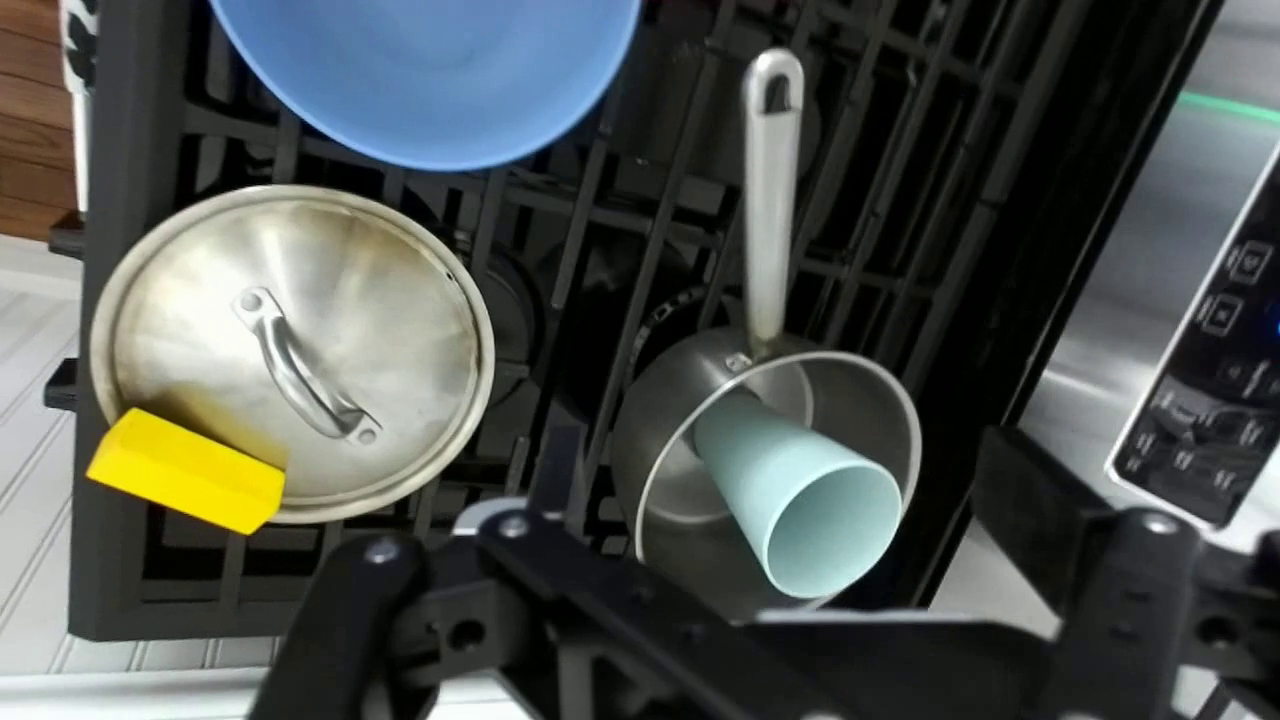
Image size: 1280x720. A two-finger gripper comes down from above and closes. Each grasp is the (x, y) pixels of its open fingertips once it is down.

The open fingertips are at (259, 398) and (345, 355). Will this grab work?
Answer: Yes

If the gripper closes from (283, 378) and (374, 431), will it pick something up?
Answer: No

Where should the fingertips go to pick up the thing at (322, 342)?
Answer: [[242, 366], [409, 300]]

